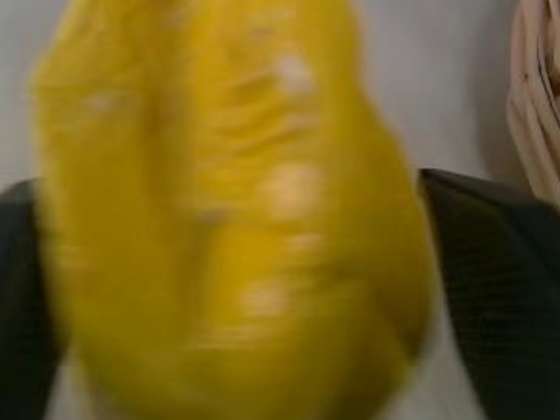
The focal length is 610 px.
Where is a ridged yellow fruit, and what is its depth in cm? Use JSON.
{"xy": [240, 249], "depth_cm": 6.7}
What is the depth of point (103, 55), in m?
0.08
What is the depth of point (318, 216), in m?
0.07
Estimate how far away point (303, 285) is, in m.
0.06
